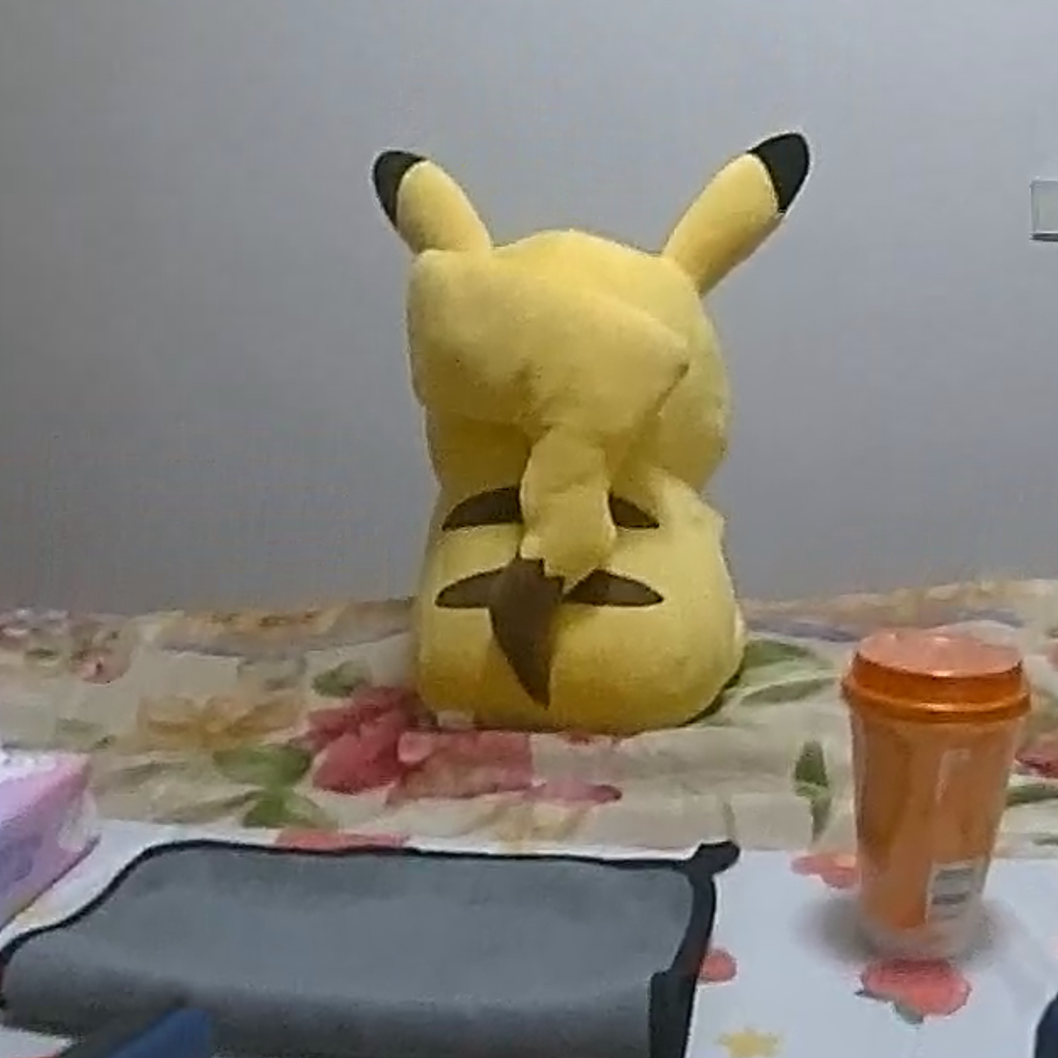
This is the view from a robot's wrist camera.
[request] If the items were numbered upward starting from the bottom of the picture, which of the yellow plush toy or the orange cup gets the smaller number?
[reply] the orange cup
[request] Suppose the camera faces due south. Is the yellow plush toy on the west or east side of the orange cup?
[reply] east
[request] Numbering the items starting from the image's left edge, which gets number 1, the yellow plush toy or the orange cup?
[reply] the yellow plush toy
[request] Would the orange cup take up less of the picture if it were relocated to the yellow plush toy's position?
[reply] yes
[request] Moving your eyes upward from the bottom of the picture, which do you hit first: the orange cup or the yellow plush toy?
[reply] the orange cup
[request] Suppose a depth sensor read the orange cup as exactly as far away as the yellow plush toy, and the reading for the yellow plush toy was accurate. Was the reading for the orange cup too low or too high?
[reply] too high
